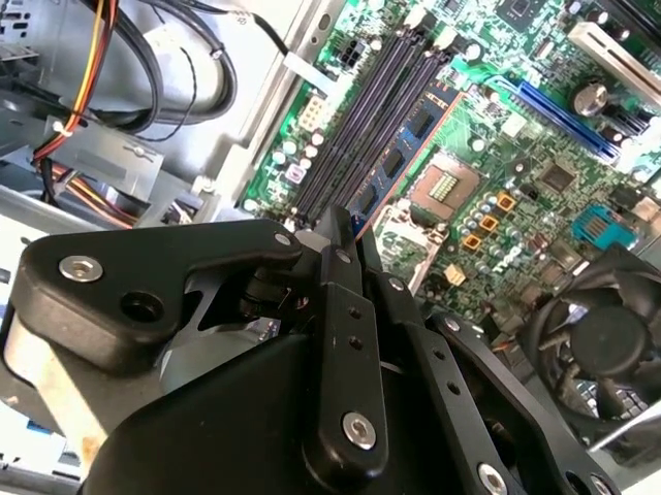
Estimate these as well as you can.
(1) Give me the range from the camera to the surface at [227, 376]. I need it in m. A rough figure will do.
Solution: Depth: 0.07 m.
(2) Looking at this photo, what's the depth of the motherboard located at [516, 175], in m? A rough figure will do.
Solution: 0.28 m from the camera.
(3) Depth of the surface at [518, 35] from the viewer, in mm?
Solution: Around 239 mm.
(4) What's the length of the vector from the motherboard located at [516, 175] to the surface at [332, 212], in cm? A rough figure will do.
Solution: Approximately 19 cm.
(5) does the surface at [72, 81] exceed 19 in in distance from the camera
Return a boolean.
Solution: False
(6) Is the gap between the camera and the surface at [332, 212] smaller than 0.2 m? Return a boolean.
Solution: True
